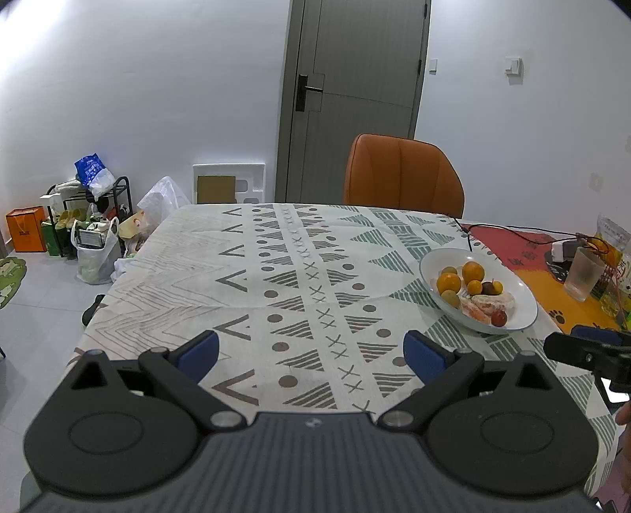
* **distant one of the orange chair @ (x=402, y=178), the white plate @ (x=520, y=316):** orange chair
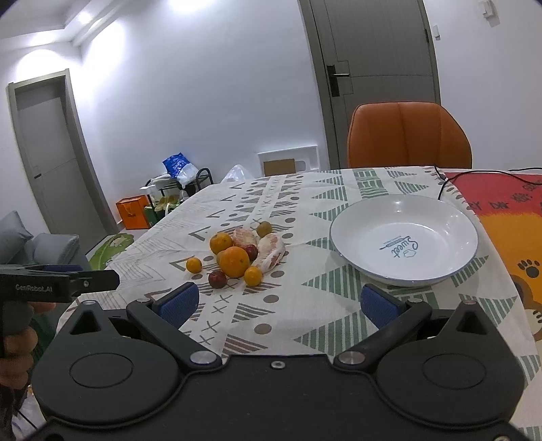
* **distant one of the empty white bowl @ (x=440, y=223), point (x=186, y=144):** point (x=186, y=144)
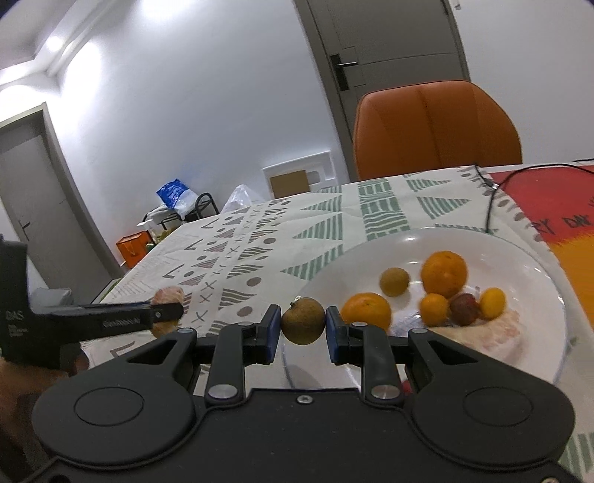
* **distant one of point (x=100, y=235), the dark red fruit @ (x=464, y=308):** point (x=100, y=235)
